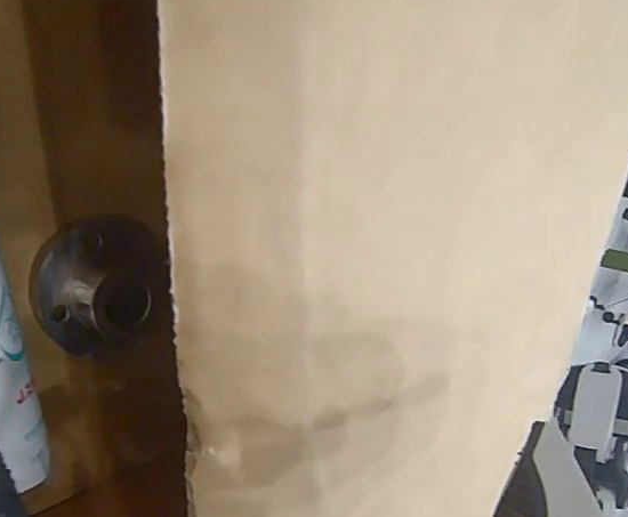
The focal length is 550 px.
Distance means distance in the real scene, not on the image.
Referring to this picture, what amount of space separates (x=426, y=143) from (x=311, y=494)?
0.266 feet

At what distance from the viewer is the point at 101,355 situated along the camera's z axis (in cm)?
21.3

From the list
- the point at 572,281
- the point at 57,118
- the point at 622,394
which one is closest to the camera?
the point at 572,281

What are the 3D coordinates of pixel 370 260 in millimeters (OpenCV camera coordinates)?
(11, 1, 115)

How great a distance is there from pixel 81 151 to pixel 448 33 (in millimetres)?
139

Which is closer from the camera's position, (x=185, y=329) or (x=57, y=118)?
(x=185, y=329)

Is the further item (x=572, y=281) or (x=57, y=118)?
(x=57, y=118)

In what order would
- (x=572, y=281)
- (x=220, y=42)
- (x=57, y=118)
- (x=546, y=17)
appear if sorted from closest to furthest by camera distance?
(x=220, y=42) → (x=546, y=17) → (x=572, y=281) → (x=57, y=118)

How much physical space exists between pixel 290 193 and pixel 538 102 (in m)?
0.06

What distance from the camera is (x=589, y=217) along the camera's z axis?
0.15m

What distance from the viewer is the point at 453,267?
5.02 inches

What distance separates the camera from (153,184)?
224 mm

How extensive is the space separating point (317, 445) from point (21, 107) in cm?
14.7

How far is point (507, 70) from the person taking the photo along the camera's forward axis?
0.12 meters

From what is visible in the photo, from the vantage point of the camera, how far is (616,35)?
0.439 ft

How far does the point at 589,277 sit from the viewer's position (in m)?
0.16

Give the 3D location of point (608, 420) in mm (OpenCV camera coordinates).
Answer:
(170, 92, 314)

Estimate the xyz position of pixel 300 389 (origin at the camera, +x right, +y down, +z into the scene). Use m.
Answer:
(-0.003, 0.028, 0.115)

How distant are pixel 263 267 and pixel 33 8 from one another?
139 mm

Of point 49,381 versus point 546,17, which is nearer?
point 546,17

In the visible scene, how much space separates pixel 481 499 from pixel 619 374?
194mm

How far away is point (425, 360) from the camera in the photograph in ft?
0.43

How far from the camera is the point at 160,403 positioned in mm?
243
